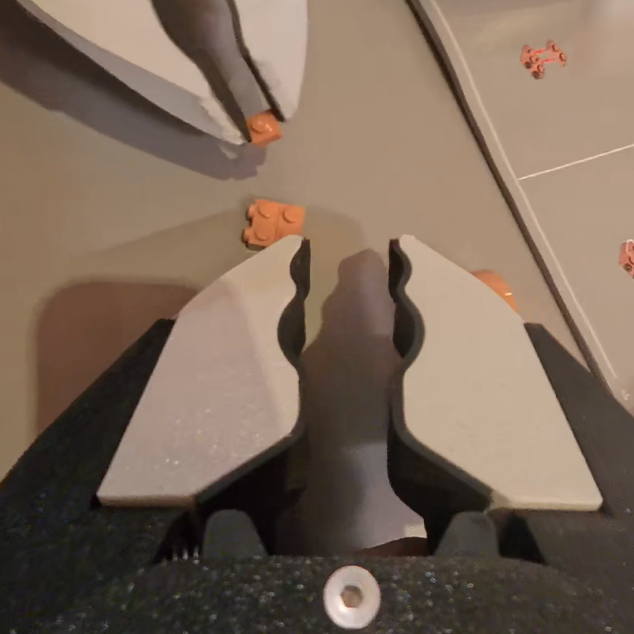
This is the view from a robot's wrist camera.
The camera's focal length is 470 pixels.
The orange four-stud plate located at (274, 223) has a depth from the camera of 152 millimetres.
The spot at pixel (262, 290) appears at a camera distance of 104 millimetres.
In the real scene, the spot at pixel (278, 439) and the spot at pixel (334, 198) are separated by 108 millimetres, point to point.
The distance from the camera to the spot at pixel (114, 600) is 54 millimetres.
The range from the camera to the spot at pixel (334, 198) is 162 millimetres.
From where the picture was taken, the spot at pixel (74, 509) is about 66 millimetres away.
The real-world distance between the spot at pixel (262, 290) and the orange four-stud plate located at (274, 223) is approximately 54 millimetres.
